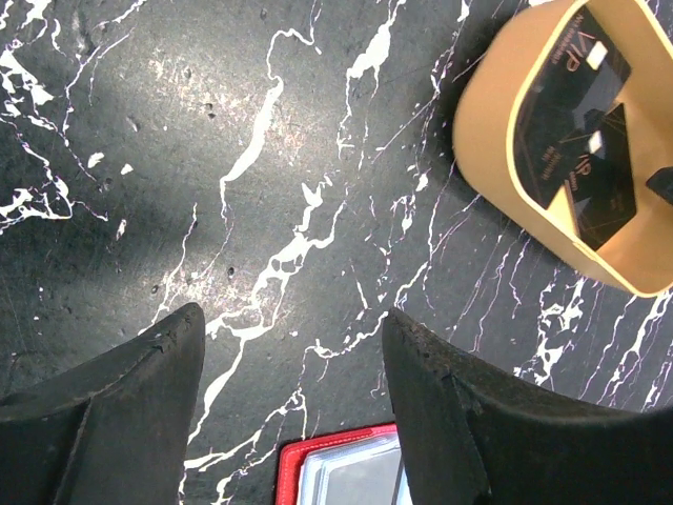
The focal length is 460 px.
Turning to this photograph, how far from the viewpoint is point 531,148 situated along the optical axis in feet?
0.763

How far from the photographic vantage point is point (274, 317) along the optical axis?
222mm

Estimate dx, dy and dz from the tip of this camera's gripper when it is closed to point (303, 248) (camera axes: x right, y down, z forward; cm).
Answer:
(-0.1, -2.1, 7.0)

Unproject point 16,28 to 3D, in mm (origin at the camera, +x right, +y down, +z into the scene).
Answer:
(-108, -76, 145)

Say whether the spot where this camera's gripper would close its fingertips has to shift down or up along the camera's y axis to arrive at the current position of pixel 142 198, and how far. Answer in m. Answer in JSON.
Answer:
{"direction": "up", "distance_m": 0.041}

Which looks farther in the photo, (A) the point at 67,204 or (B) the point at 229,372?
(B) the point at 229,372

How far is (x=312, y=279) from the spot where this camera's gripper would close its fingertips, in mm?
78

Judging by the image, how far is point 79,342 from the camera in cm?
18.2

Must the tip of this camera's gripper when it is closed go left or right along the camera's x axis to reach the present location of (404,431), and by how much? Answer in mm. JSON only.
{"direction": "right", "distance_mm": 32}

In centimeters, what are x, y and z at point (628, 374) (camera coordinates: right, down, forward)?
(23.9, 10.0, 39.0)

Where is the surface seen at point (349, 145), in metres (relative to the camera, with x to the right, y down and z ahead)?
(0.006, -0.050, 0.215)

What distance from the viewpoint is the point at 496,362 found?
309mm

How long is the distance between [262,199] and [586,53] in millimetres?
172

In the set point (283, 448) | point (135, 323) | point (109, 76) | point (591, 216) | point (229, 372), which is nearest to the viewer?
point (109, 76)

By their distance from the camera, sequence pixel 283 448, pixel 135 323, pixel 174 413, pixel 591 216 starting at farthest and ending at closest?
pixel 591 216, pixel 283 448, pixel 135 323, pixel 174 413

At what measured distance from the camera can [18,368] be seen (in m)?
0.174

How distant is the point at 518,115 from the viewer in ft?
0.727

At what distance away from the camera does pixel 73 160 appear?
163 millimetres

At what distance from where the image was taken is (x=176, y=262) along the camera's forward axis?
19.2 cm

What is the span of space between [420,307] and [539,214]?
81 millimetres

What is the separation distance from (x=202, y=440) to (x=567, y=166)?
9.37 inches

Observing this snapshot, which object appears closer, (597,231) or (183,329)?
(183,329)

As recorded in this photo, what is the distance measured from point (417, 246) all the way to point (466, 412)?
7.02 inches

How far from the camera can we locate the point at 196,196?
0.618 feet

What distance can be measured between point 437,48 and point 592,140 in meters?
0.115

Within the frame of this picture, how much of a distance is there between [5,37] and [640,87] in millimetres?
300

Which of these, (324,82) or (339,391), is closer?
(324,82)
